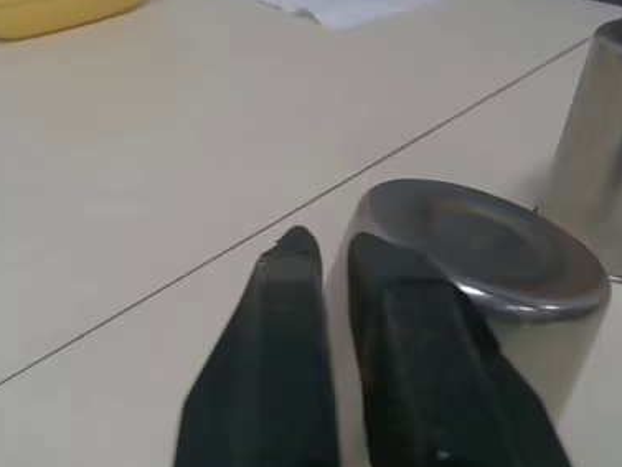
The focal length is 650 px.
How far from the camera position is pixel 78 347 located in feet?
0.70

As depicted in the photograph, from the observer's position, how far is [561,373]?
4.43 inches

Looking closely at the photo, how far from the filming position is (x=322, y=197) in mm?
288

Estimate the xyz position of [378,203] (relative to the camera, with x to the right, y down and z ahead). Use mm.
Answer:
(13, -6, 132)

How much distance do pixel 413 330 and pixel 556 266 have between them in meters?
0.06

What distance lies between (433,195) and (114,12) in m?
0.44

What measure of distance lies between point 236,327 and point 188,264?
0.18 metres

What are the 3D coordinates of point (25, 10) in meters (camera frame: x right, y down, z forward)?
(-0.203, -0.158, 0.446)

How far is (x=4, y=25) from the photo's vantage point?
0.45 metres

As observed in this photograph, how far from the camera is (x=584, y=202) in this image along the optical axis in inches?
9.30

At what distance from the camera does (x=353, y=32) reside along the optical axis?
469 mm

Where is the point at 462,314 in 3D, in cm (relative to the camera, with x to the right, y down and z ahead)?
(1.7, 0.9, 7.3)

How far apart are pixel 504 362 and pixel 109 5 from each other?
1.631 ft

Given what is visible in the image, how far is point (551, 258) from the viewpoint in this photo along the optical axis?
0.12 m

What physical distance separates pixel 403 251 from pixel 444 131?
0.857 feet

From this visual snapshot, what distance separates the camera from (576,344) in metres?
0.11

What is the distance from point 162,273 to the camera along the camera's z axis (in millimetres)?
244

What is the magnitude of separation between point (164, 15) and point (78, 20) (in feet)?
0.22
